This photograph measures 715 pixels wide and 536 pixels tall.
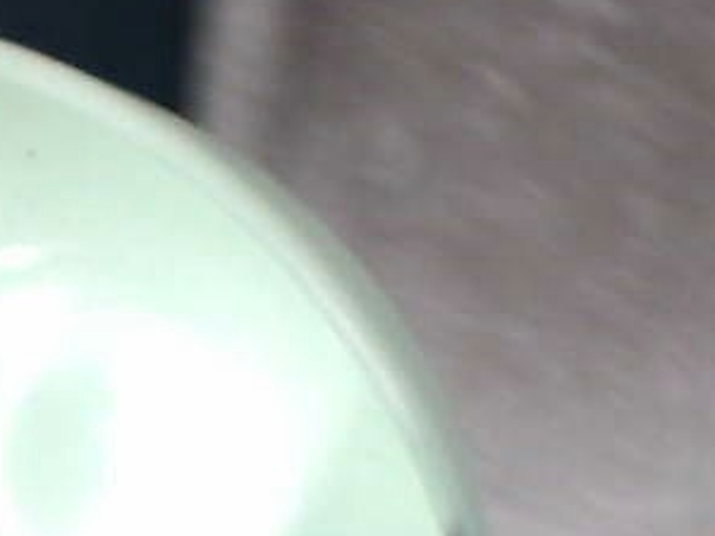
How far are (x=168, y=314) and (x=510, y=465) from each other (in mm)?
121

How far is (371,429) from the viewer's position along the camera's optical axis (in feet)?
0.450

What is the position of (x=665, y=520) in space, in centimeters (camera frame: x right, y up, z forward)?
(7.1, -5.8, 24.0)

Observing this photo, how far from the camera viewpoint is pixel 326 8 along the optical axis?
254 millimetres

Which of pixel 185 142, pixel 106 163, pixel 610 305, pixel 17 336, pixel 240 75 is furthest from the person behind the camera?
pixel 240 75

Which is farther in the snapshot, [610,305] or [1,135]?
[610,305]

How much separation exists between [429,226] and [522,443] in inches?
2.18

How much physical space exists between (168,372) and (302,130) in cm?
11.3

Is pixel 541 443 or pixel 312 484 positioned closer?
pixel 312 484

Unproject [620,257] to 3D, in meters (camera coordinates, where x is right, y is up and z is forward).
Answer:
(0.059, 0.003, 0.239)

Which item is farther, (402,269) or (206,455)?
(402,269)

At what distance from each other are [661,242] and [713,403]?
1.50 inches

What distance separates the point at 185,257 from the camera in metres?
0.146

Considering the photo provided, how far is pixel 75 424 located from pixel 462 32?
0.425 ft

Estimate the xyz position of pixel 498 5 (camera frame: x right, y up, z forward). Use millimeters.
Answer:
(31, 58, 243)

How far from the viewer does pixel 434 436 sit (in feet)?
0.344

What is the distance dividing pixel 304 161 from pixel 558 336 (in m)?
0.072

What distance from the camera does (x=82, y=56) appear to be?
269mm

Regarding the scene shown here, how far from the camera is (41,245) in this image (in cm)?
15.2

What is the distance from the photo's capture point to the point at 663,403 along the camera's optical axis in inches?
9.38

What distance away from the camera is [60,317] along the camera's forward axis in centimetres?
15.8

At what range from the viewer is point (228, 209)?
104 mm

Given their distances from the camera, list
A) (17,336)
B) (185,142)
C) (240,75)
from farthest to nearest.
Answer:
(240,75), (17,336), (185,142)
